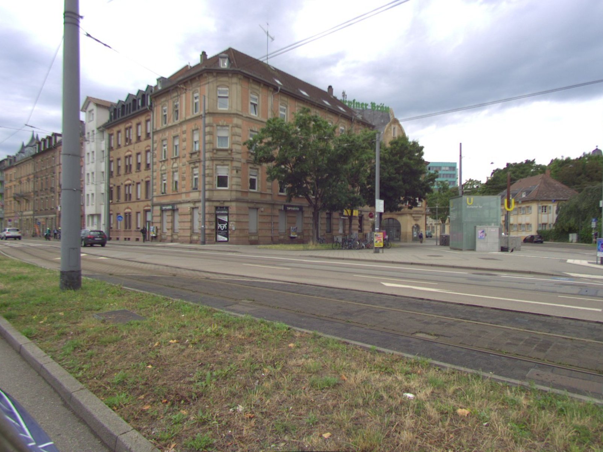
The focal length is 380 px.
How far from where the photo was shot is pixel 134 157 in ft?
144

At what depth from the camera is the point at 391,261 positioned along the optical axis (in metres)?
18.6

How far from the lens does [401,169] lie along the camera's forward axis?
124 ft

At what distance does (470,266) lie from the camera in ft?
53.0

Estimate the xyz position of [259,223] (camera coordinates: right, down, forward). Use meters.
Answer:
(-4.00, -0.24, 36.24)

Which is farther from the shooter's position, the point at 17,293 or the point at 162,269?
the point at 162,269

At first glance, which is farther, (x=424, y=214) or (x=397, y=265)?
(x=424, y=214)

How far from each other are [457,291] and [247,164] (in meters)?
28.2

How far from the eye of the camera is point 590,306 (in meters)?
7.56

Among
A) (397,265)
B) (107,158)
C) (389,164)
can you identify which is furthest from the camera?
(107,158)

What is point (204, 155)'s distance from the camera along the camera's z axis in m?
33.2

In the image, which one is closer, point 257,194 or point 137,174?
point 257,194

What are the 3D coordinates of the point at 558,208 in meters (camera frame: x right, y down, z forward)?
(42.51, -2.74, 60.79)

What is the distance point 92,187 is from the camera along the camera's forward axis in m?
50.7

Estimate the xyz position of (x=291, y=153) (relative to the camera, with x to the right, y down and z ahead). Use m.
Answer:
(-0.71, -5.00, 26.79)

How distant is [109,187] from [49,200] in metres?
25.2

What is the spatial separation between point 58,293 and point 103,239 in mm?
26726

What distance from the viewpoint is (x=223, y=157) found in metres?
34.0

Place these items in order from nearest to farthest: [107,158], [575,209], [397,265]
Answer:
[397,265], [107,158], [575,209]

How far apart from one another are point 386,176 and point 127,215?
30.3 meters

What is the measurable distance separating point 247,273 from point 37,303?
689cm

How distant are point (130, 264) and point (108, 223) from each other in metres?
35.0

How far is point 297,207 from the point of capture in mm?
40284
